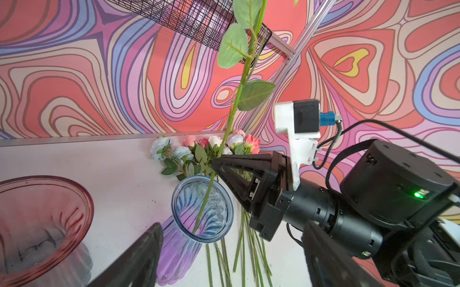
<question>Someone says the vase seen at (182, 243) is farther from the camera than the green stem seen at (208, 253). Are they right?</question>
<answer>No</answer>
<question>Flicking between left and right images of a stereo camera here, which would appear to jump less: the green stem seen at (208, 253) or the vase seen at (182, 243)?</question>
<answer>The green stem</answer>
